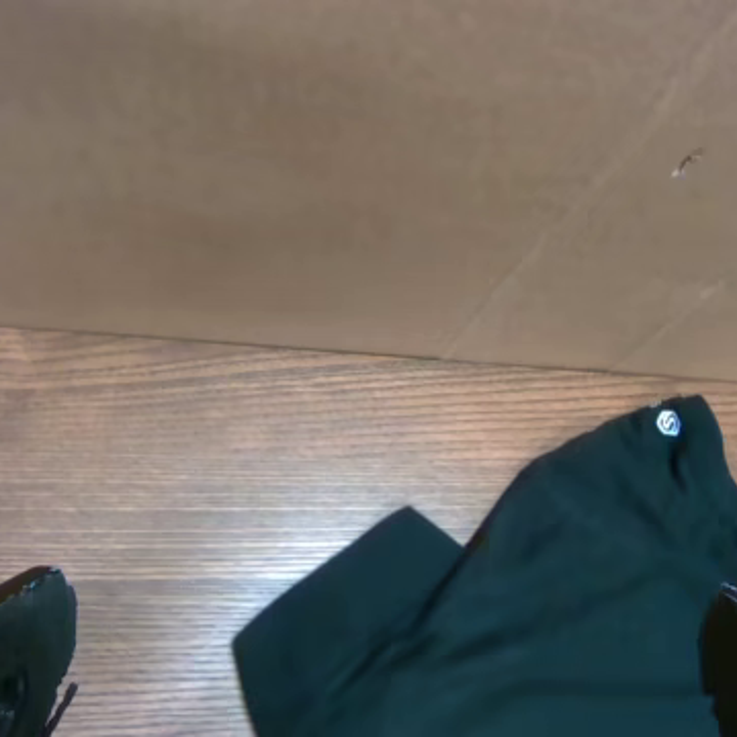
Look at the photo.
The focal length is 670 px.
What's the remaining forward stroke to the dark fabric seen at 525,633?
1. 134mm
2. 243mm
2.
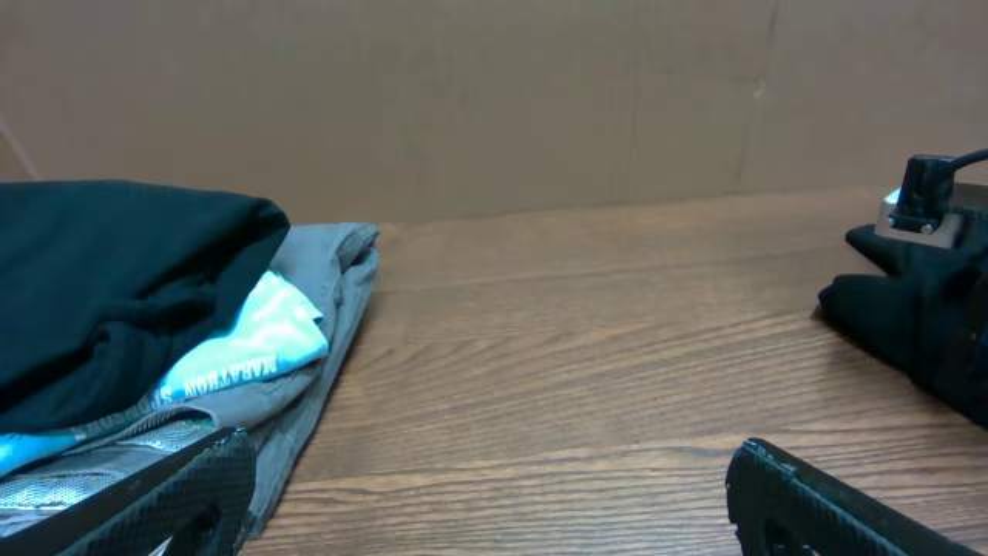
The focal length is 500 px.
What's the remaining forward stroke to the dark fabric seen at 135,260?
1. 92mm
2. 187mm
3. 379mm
2.
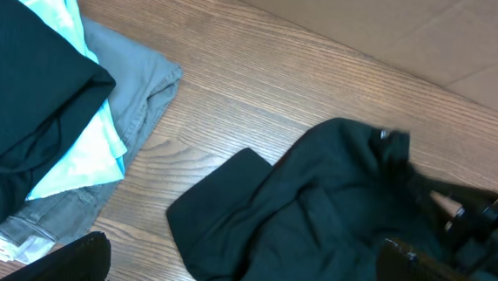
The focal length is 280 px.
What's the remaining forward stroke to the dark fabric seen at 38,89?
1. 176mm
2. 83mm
1.
